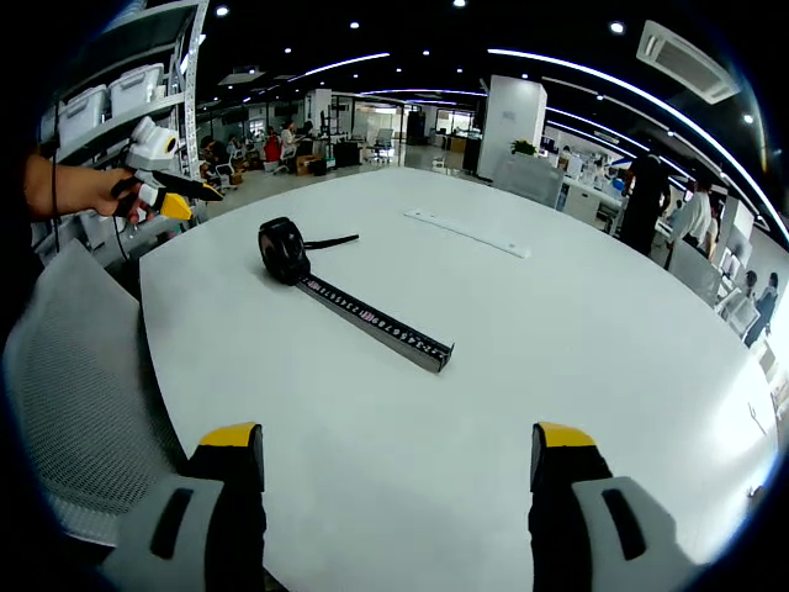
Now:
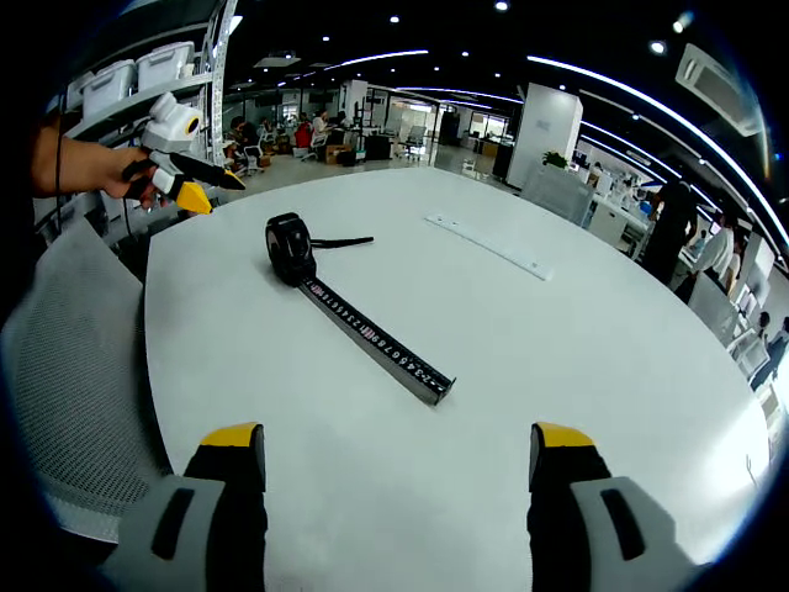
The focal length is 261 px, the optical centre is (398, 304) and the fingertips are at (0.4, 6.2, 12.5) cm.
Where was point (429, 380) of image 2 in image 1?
[430, 349]
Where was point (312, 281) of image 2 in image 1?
[308, 278]
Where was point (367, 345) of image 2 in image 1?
[368, 327]
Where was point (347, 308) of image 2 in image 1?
[344, 298]
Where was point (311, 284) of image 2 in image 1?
[307, 281]
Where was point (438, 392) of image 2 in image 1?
[439, 359]
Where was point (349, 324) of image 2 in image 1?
[349, 311]
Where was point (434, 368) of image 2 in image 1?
[433, 340]
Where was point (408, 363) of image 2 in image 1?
[409, 337]
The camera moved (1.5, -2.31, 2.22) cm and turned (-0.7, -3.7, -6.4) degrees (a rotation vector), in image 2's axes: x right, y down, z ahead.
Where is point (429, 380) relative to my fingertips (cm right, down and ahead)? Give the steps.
Match in image 1: (430, 349)
Lens distortion: small
Without the rotation = (430, 349) rotated by (0.7, 3.7, 6.4) degrees = (442, 350)
Shift in y = 350 - 380 = -30 px
Pixels from centre = 350 - 304 = 46 px
Depth = (focal length * move down - pixels from centre * move ahead) / shift = (261 * (-2.31) - 46 * 2.22) / (-30) = (-602.91 - 102.12) / (-30) = -705.03 / (-30) = 23.5 cm
Right of the camera ≈ 2.9 cm
Down from the camera ≈ 7.0 cm
From the fingertips = (right, down, depth) - fingertips = (2.9, 7.0, 23.5) - (0.4, 6.2, 12.5) = (2.5, 0.8, 11.0) cm
If I closed now, would that point be between the fingertips? no
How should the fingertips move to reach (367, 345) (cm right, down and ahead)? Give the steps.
Match in image 1: (368, 327)
Lens distortion: small
Without the rotation = (368, 327) rotated by (0.7, 3.7, 6.4) degrees = (383, 321)
Shift in y = 321 - 345 = -24 px
Pixels from centre = 321 - 304 = 17 px
Depth = (focal length * move down - pixels from centre * move ahead) / shift = (261 * (-2.31) - 17 * 2.22) / (-24) = (-602.91 - 37.74) / (-24) = -640.65 / (-24) = 26.7 cm
Right of the camera = (x - centre x) * depth / focal length = (367 - 398) * 26.7 / 261 = -3.2 cm
Down from the camera = (y - centre y) * depth / focal length = (345 - 304) * 26.7 / 261 = 4.2 cm
From the fingertips = (right, down, depth) - fingertips = (-3.2, 4.2, 26.7) - (0.4, 6.2, 12.5) = (-3.6, -2.0, 14.2) cm
If I closed now, would that point be between the fingertips? no
